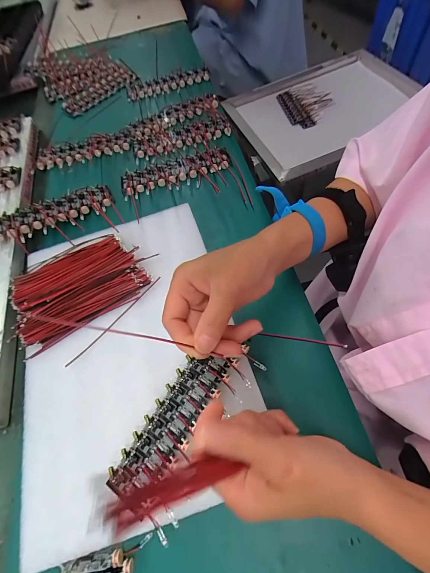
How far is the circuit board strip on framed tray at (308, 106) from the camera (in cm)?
84.0
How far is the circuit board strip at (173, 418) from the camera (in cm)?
24.1
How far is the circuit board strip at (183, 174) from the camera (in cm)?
40.2
